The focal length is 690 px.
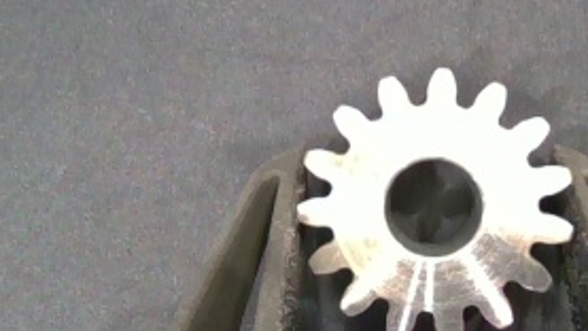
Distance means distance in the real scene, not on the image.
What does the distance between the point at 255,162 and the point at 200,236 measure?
18mm

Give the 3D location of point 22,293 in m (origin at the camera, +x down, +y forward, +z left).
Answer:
(0.026, 0.145, 0.055)

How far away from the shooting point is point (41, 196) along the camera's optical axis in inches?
5.69

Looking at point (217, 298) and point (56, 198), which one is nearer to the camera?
point (217, 298)

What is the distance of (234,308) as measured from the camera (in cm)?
9.1

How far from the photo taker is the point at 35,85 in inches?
5.71

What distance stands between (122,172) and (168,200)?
0.036ft

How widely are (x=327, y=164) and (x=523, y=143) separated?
0.031 meters

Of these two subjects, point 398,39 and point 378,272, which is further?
point 398,39

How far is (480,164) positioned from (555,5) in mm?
41

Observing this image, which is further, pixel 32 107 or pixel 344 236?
pixel 32 107

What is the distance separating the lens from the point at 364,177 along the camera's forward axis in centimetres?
10.7

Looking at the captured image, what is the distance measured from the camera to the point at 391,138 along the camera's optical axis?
10.8cm

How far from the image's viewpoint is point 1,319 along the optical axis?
0.146m

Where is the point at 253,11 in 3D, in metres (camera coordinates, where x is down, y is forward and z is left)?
(-0.030, 0.137, 0.007)

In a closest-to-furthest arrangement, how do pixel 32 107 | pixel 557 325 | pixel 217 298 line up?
1. pixel 217 298
2. pixel 557 325
3. pixel 32 107

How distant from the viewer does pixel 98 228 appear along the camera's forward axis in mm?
142

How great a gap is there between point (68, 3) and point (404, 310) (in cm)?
9.1

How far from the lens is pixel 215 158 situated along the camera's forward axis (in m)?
0.138

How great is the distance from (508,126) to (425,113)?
0.072ft

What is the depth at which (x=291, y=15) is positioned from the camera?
13.5cm

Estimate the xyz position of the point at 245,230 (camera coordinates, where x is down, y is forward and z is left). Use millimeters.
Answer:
(9, 99, 7)

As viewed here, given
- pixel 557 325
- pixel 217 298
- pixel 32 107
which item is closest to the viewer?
pixel 217 298
